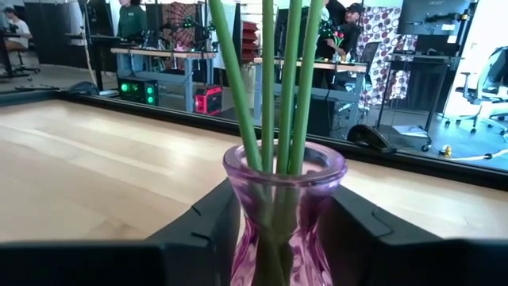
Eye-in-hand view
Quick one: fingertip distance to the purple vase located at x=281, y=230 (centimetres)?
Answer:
2.8 centimetres
